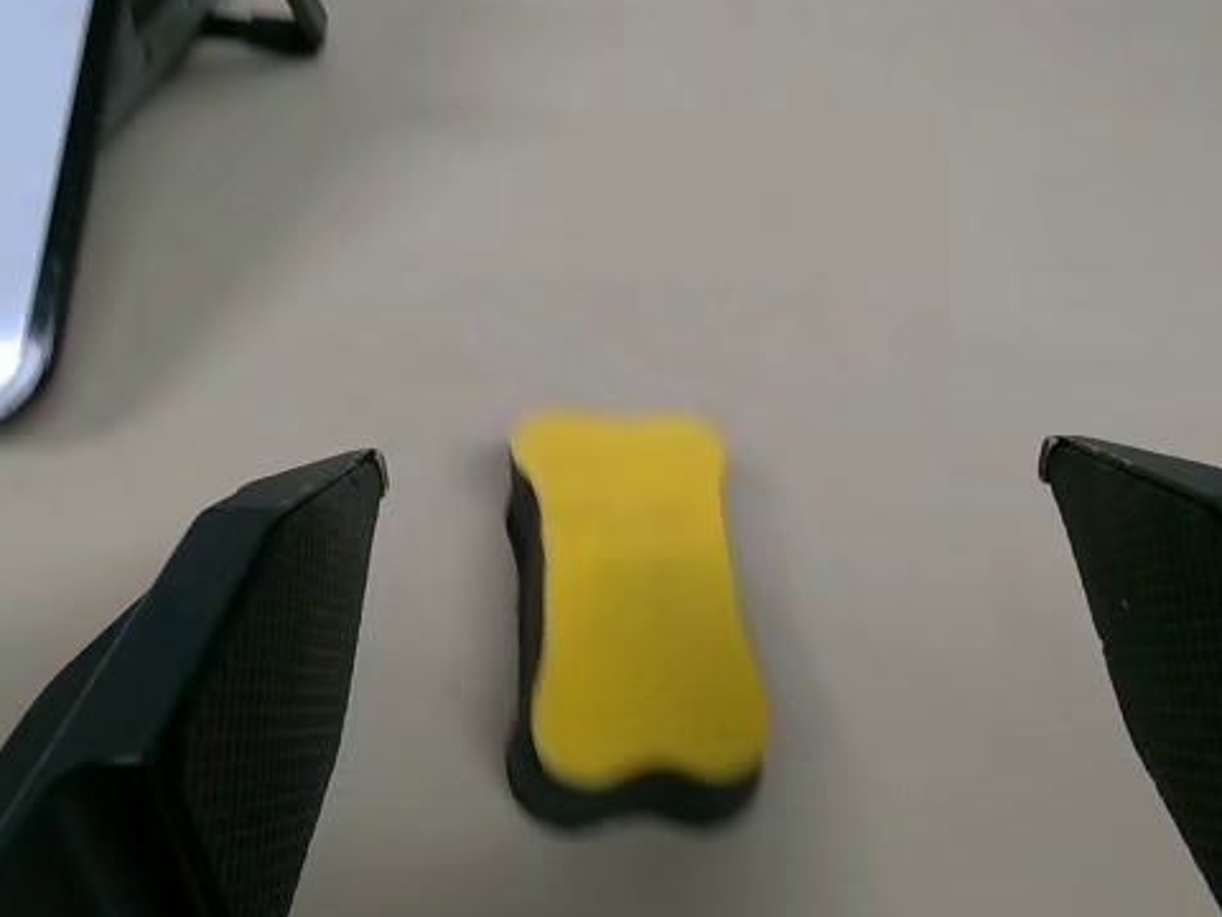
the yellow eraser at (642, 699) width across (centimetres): 3.5
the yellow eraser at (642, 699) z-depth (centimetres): 14.8
